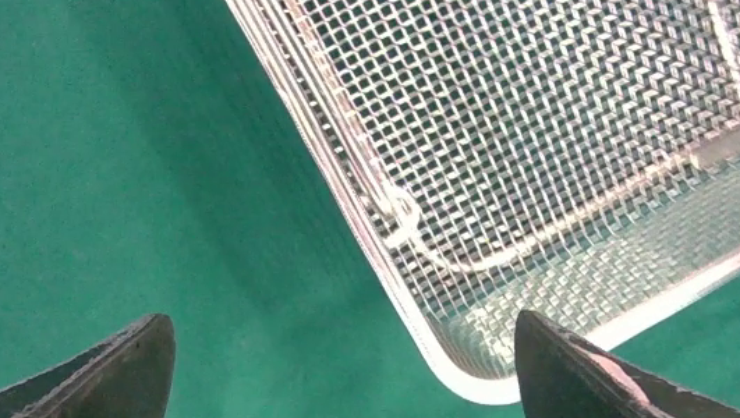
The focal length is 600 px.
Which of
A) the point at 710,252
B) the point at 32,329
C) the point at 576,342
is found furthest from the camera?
the point at 32,329

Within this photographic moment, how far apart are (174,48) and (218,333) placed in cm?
11.3

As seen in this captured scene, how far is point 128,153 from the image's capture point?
0.749 feet

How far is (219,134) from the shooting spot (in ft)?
0.764

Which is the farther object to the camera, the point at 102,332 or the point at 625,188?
the point at 625,188

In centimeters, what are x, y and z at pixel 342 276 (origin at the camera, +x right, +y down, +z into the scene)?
(-1.2, 2.8, 24.8)

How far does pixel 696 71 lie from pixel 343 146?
15.3 cm

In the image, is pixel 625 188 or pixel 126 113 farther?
pixel 625 188

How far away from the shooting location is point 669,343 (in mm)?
278

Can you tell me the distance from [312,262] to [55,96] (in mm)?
115

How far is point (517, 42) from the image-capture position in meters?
0.247

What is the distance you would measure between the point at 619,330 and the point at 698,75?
129 mm

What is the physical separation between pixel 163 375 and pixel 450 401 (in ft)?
0.526

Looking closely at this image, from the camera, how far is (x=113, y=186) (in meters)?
0.229

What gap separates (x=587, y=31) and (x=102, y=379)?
0.225m

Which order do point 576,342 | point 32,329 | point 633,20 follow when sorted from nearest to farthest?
point 576,342
point 32,329
point 633,20

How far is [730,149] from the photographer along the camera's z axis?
0.267m

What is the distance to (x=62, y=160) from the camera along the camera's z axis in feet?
0.738

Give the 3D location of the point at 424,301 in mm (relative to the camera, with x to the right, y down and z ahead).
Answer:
(22, 39, 250)

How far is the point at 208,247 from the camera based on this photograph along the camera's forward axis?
23.8cm

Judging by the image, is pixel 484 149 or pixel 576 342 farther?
pixel 484 149

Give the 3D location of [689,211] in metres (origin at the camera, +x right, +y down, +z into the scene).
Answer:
(0.127, 0.001, 0.245)

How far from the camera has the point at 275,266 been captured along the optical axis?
0.243 meters
